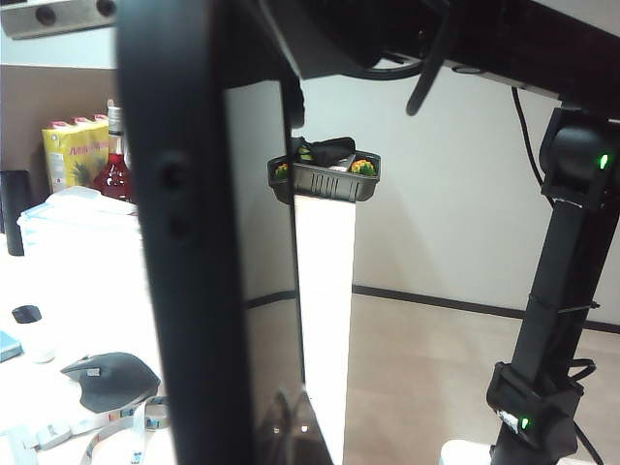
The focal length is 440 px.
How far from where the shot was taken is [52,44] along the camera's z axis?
2145 mm

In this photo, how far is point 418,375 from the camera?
1.819 m

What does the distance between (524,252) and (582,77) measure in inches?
82.97

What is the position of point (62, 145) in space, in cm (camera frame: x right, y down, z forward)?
(-51.2, -17.6, 88.6)

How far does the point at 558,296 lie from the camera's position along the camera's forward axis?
39.1cm

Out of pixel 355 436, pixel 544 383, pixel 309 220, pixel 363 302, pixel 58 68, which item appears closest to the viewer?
pixel 544 383

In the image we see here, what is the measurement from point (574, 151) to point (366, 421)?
139.0 cm

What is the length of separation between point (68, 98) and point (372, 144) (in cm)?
143.8

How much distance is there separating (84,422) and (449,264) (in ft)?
6.678

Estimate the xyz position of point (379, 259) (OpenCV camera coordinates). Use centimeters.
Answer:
(32.5, 13.6, 233.8)

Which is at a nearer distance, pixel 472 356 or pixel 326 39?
pixel 326 39

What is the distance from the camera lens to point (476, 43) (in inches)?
10.49

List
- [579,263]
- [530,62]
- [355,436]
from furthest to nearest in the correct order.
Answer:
[355,436], [579,263], [530,62]

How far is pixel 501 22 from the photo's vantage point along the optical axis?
0.268m

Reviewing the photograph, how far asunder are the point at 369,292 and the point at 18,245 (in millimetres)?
1805

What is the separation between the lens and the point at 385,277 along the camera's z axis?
93.13 inches

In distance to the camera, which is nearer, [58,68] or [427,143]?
[58,68]

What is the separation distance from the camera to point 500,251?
87.92 inches

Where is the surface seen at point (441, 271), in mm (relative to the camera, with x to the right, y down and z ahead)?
(646, 200, 2311)

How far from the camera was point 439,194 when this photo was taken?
85.87 inches

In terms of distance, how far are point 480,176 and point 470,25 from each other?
1.993 metres

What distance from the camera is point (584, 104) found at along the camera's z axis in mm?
317

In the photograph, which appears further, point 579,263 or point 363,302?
point 363,302
